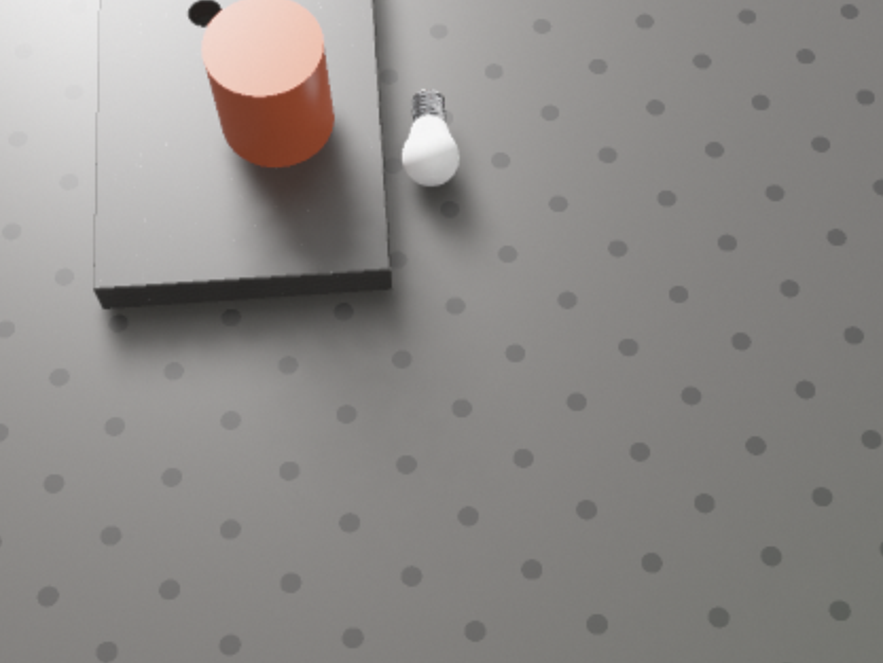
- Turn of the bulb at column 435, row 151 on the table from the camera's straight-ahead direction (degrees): 0 deg
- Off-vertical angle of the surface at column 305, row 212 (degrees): 90 deg
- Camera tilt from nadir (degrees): 27 deg
